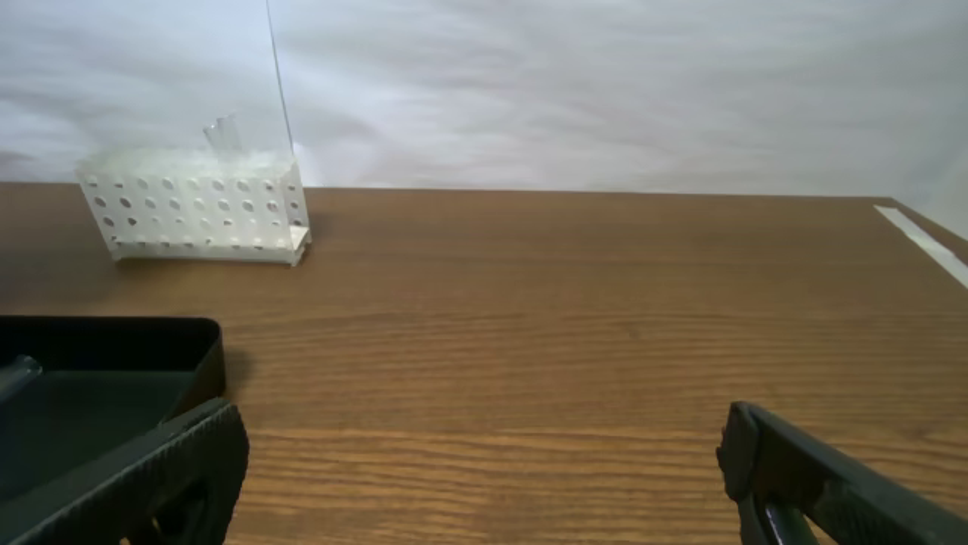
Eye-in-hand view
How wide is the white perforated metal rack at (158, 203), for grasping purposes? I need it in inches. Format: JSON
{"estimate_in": 3.9}
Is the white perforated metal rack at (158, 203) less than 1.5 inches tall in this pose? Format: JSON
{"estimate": false}
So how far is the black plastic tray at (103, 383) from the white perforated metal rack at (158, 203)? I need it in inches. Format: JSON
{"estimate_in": 7.1}
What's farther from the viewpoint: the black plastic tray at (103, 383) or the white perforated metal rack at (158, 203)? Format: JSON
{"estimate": "white perforated metal rack"}
